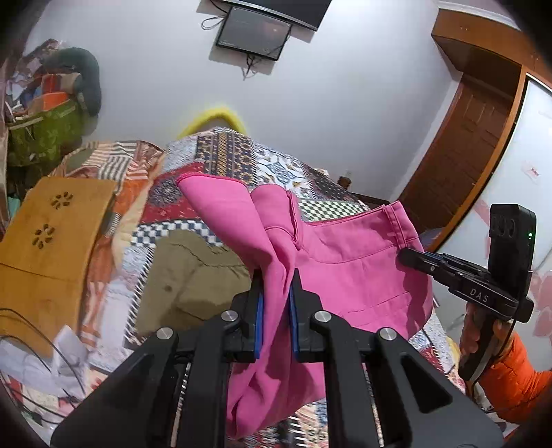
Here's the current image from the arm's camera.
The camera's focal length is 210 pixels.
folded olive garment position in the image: [186, 272]
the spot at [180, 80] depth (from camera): 98.7cm
